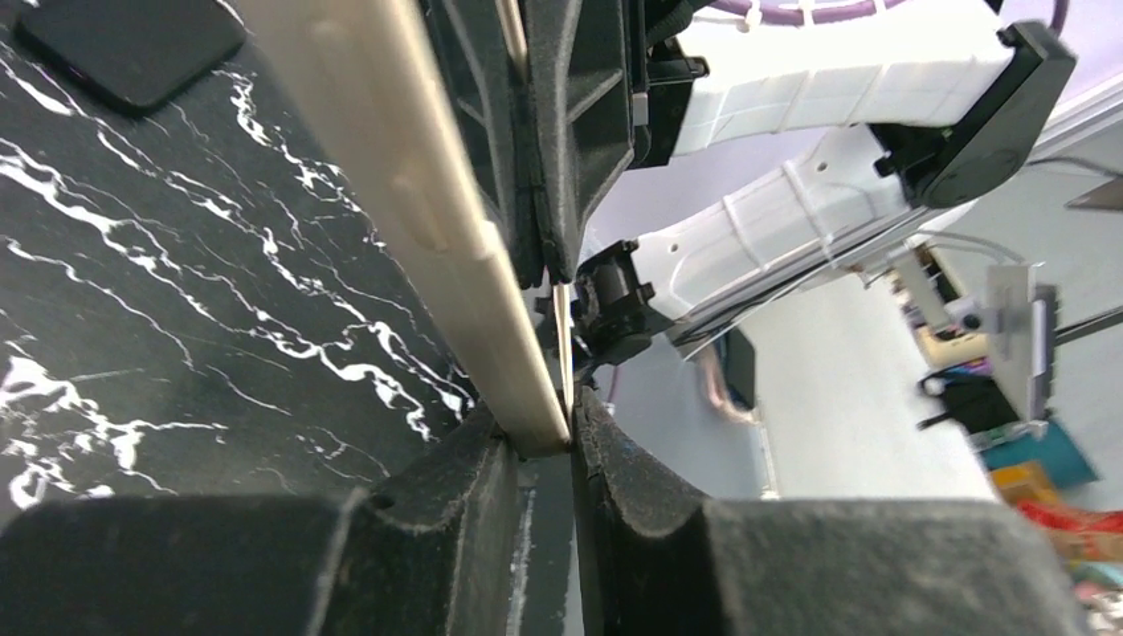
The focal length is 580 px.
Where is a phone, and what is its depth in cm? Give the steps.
Position in the image: (130, 47)
Edges: (43, 58), (227, 58)
Apparent size = 227 − 43 = 184 px
Real size ≈ 11.8 cm
Depth = focal length × real size / apparent size = 580 × 11.8 / 184 = 37.2 cm
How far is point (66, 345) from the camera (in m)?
0.276
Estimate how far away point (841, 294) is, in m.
2.834
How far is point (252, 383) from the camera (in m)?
0.338
